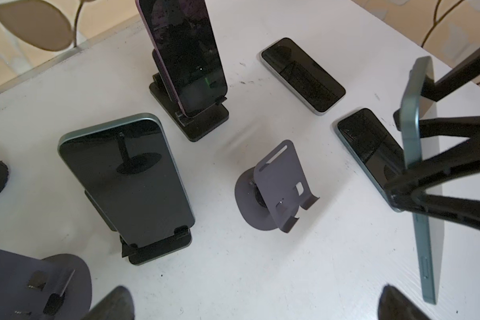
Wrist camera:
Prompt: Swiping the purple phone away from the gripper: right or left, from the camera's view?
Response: left

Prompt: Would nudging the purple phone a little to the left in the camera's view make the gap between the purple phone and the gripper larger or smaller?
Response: larger

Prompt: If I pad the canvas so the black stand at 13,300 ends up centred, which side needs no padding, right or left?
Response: right

